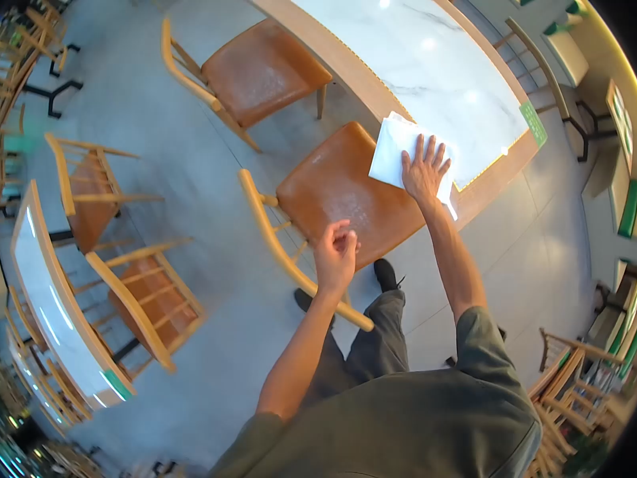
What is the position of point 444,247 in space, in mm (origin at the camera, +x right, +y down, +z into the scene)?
(227, 15, 397)

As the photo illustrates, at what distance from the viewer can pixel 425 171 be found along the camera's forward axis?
0.49 m

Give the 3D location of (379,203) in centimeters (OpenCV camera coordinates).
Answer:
(20.8, -12.0, 81.4)

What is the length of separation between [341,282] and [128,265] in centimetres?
97.7

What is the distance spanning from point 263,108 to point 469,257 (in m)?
0.78

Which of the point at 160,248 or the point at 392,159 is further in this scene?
the point at 160,248

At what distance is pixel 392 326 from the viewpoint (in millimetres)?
742

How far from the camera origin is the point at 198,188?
123.0cm

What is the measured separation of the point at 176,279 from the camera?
89.6 cm

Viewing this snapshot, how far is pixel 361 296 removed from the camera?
116.2 centimetres

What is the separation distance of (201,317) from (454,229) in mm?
985

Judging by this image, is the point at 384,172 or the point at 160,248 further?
the point at 160,248

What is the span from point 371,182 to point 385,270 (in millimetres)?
634

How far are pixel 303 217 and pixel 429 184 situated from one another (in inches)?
18.54

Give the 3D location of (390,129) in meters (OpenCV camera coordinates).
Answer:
(0.166, -0.246, 0.500)

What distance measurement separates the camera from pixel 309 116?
1.23 meters

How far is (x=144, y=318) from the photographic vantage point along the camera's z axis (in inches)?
22.57

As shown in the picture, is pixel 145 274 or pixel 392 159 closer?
pixel 392 159

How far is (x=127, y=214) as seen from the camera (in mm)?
1228

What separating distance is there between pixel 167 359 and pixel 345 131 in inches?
38.65

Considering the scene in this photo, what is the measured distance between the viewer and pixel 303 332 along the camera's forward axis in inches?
14.55
